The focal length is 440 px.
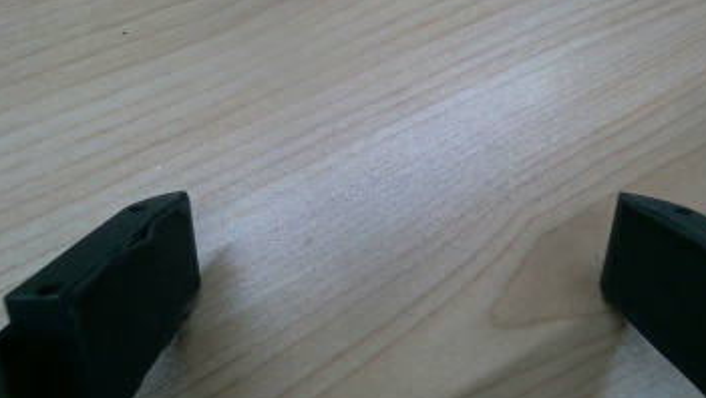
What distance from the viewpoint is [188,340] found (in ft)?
0.308

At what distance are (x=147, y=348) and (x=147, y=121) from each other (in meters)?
0.067

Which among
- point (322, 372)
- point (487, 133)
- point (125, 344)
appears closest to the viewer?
point (125, 344)

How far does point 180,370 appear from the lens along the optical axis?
0.300ft

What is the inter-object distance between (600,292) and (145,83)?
0.424ft

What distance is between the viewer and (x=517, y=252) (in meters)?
0.102

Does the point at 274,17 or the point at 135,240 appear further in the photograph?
the point at 274,17

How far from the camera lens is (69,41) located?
0.130m

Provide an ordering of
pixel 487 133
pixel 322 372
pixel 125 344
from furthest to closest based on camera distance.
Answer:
pixel 487 133
pixel 322 372
pixel 125 344

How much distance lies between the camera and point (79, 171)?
111 mm

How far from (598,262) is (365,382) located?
60 mm

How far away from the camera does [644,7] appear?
136mm

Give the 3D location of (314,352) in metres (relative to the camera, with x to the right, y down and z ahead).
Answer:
(-0.008, 0.032, 0.093)

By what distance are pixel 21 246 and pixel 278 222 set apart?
0.061 m

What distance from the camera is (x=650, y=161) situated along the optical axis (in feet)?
0.367

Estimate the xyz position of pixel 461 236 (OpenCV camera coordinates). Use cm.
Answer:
(2.6, 0.9, 10.4)

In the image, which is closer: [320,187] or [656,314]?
[656,314]

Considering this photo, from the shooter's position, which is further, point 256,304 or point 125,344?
point 256,304

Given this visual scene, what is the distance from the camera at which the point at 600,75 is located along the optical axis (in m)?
0.124

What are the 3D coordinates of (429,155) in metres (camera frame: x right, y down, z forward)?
(0.020, -0.011, 0.113)

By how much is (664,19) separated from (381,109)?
97mm

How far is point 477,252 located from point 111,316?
0.075m

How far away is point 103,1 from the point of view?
138 millimetres
